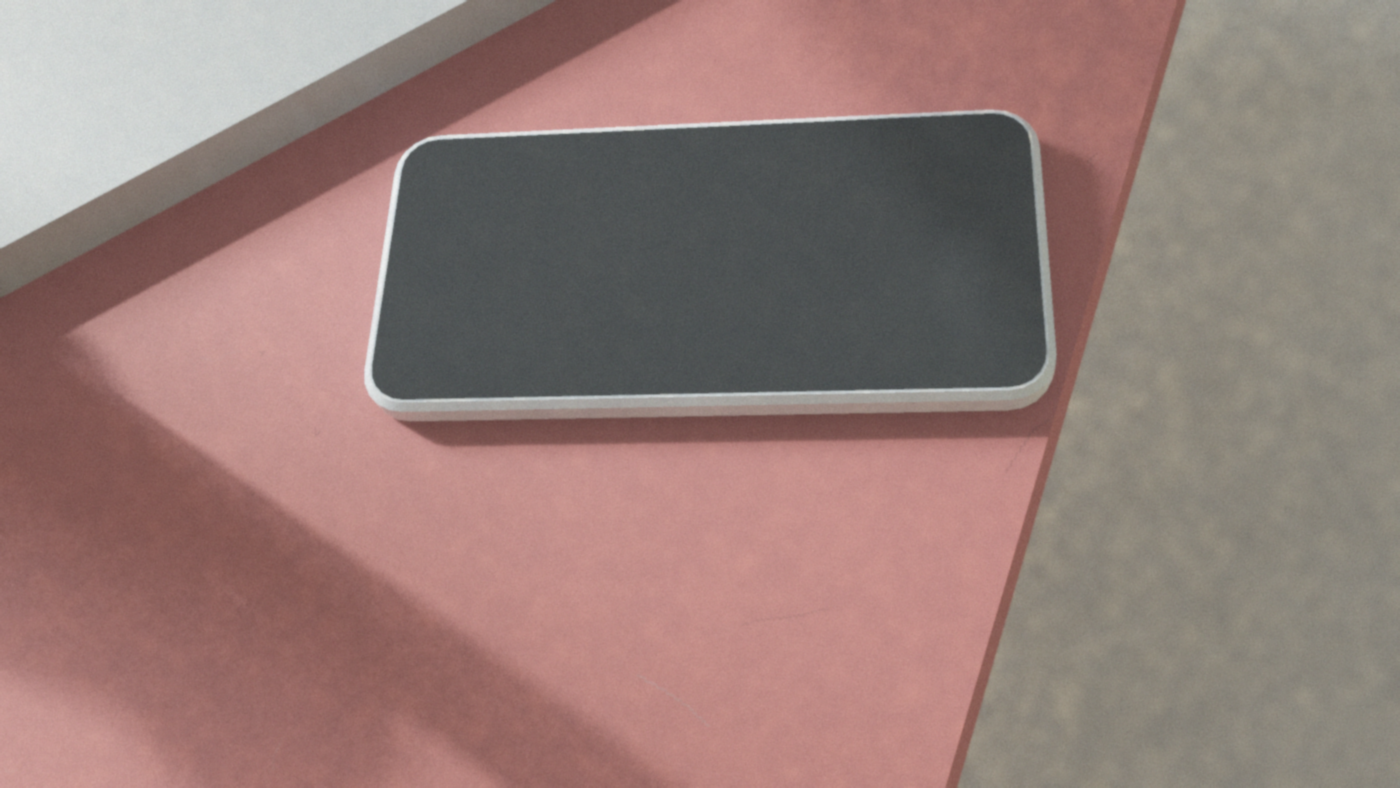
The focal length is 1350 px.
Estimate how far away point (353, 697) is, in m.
0.264
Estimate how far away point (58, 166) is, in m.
0.311
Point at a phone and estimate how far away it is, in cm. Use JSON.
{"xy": [717, 271], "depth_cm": 28.3}
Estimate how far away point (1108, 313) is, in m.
1.172
